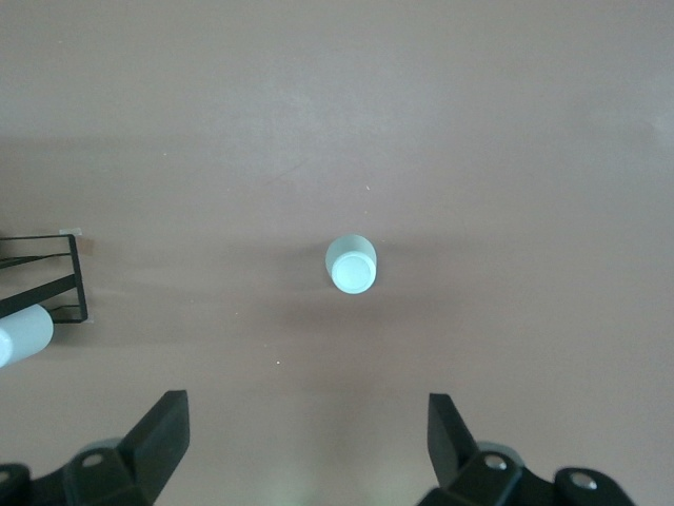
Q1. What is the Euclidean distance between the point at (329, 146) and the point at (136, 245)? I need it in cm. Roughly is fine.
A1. 31

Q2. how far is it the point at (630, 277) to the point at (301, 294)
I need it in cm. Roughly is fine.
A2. 50

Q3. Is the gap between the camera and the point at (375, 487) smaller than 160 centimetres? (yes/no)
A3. Yes.

